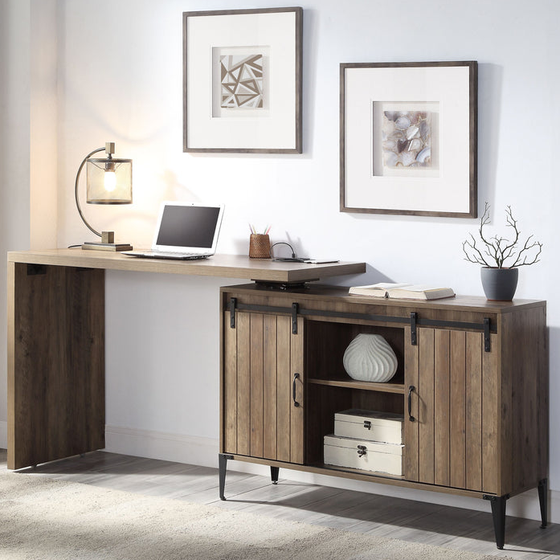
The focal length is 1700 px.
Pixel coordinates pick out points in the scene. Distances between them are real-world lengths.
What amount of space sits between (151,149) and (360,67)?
1424 mm

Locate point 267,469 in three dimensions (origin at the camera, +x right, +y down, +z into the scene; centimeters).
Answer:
(-5, 85, 759)

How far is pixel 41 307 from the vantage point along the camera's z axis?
25.4 feet

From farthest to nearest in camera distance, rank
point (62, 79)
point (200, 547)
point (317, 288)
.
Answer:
point (62, 79) → point (317, 288) → point (200, 547)

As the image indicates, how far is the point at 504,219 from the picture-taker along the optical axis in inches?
255

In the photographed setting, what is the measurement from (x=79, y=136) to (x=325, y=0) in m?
1.74

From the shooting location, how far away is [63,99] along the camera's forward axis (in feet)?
27.3

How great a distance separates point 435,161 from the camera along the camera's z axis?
6.68m

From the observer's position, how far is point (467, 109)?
6508 millimetres

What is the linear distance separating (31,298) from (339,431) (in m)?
1.76

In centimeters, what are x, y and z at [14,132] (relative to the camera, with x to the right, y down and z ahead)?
(-128, -71, 820)

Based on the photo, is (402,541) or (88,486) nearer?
(402,541)

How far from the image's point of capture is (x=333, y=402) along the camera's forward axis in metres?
6.87

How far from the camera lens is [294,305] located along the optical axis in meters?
6.53

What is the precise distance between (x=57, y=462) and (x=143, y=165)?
4.73 feet

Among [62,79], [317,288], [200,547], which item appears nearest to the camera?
[200,547]

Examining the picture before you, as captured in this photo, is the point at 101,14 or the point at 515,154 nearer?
the point at 515,154

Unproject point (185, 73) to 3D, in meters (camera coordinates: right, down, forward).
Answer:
(-0.42, -0.93, 7.65)

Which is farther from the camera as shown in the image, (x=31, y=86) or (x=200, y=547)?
(x=31, y=86)

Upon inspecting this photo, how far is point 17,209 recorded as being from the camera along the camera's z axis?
824cm

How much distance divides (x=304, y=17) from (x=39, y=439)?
2.28 metres

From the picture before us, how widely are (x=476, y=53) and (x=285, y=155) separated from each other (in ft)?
3.78

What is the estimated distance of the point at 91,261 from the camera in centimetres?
713
